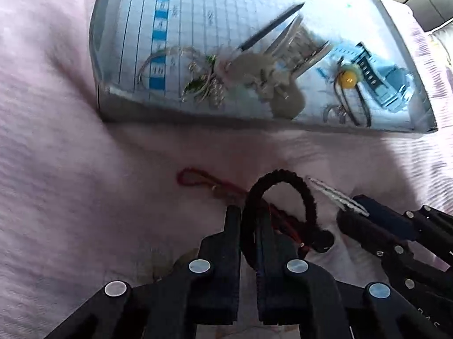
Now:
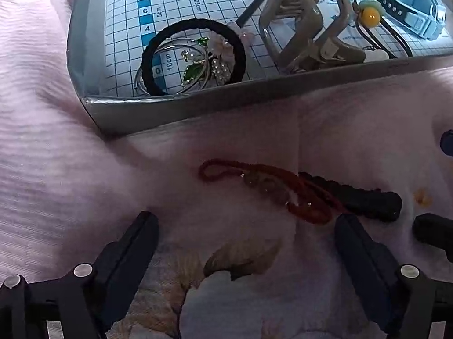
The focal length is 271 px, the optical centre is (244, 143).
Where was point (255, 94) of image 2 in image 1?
[241, 123]
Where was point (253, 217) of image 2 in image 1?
[215, 225]
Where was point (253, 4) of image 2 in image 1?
[257, 35]
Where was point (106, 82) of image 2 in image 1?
[112, 63]
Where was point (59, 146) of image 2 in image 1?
[58, 117]
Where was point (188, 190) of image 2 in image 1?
[167, 189]
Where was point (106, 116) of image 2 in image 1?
[112, 106]
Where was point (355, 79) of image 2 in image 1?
[319, 131]
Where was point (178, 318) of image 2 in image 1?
hidden
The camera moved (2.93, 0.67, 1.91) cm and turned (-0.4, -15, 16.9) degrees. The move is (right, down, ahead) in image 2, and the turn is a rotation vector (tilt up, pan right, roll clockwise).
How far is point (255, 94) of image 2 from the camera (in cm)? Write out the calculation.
Same point in image 1: (241, 123)
Lens distortion: small
With the camera's turn undone = (241, 123) rotated by (0.4, 15, -16.9) degrees = (306, 112)
Parallax in x = 306 - 255 = 51 px
Pixels from centre = 306 - 244 = 62 px
Depth = (focal length * move right - pixels from centre * move ahead) / parallax = (271 * 2.93 - 62 * 1.91) / 51 = (794.03 - 118.42) / 51 = 675.61 / 51 = 13.2 cm
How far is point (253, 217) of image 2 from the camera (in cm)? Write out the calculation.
Same point in image 1: (215, 225)
Lens distortion: small
With the camera's turn undone = (215, 225) rotated by (0.4, 15, -16.9) degrees = (311, 219)
Parallax in x = 311 - 253 = 58 px
Pixels from centre = 311 - 244 = 67 px
Depth = (focal length * move right - pixels from centre * move ahead) / parallax = (271 * 2.93 - 67 * 1.91) / 58 = (794.03 - 127.97) / 58 = 666.06 / 58 = 11.5 cm
